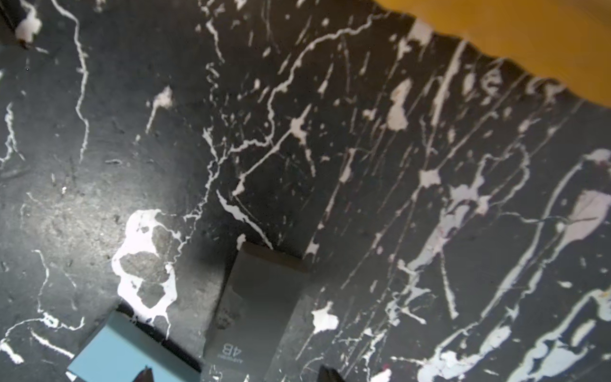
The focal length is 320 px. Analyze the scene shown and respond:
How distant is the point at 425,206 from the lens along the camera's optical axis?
0.122 meters

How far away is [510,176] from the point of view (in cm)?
12.6

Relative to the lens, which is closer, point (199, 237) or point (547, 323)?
point (199, 237)

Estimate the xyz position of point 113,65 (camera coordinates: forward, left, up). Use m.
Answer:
(0.087, 0.057, 0.035)

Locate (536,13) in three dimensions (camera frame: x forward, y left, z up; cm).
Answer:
(10.7, -6.2, 4.6)

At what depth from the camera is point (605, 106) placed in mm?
126

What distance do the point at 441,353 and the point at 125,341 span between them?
0.412 ft

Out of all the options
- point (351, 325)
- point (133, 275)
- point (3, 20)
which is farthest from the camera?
point (351, 325)

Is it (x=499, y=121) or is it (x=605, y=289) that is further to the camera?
(x=605, y=289)

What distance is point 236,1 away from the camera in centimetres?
9.1

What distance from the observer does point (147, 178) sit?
0.319 ft

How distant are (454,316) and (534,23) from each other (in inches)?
3.78

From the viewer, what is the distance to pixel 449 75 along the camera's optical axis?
111 millimetres

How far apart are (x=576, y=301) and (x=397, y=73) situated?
4.52 inches

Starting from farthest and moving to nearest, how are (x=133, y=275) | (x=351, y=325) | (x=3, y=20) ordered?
(x=351, y=325)
(x=133, y=275)
(x=3, y=20)

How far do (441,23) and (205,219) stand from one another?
0.294 feet

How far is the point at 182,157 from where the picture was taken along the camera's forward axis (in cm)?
9.8

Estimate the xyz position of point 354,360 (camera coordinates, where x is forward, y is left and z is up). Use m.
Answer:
(0.135, -0.019, -0.065)

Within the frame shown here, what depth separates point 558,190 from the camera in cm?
13.2

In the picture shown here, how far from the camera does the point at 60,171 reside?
90 millimetres

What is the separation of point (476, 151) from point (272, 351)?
0.311 feet

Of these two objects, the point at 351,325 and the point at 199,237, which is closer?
the point at 199,237

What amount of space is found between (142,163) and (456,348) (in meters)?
0.141
